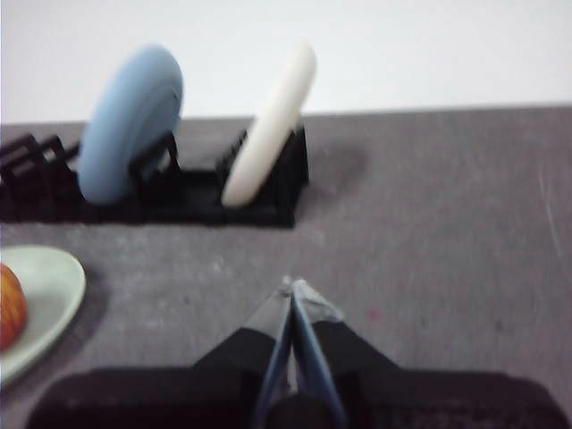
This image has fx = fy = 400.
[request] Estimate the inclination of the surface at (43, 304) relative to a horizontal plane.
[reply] 1 degree
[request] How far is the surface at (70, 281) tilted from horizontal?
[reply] 49 degrees
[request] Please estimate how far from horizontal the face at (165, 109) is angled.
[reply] 59 degrees
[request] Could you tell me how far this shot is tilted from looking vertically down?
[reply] 59 degrees
